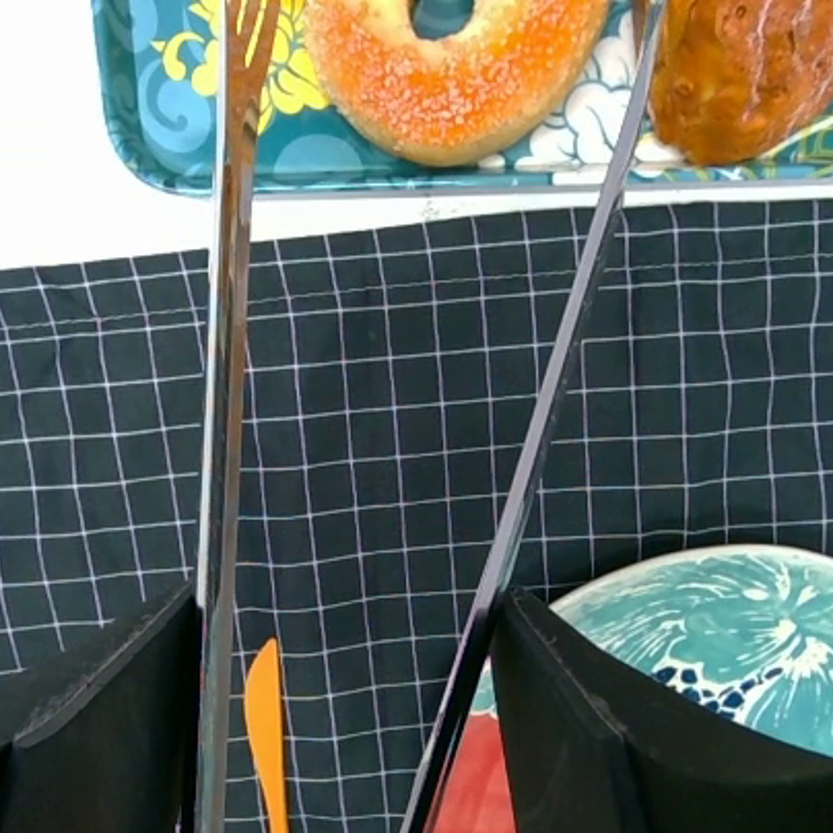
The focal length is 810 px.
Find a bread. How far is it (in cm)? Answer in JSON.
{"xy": [452, 71], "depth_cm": 22.0}
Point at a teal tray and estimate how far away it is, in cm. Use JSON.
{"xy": [153, 85], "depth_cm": 25.2}
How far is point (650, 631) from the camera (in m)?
0.282
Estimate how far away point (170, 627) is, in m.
0.125
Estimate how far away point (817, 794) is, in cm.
4.2
